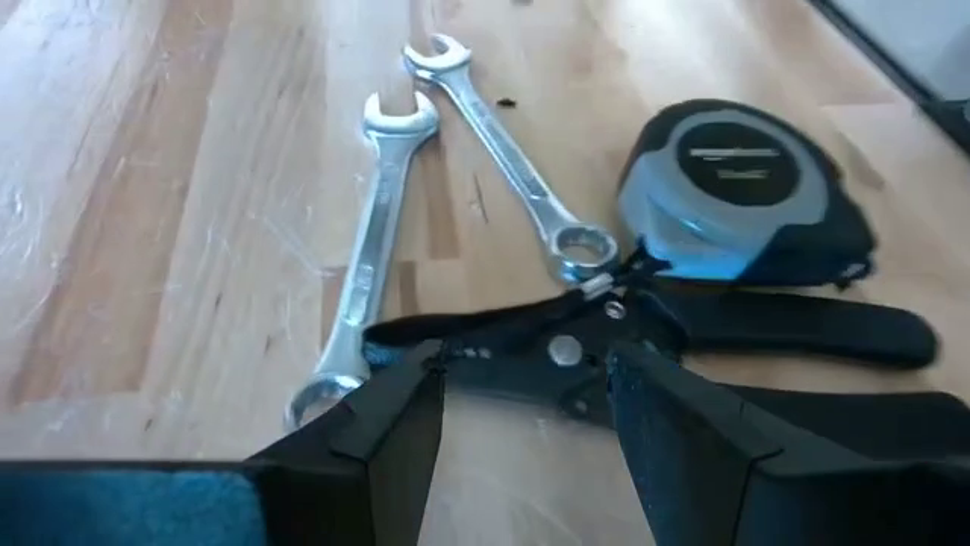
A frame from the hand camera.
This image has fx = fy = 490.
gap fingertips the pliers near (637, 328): 1.6 inches.
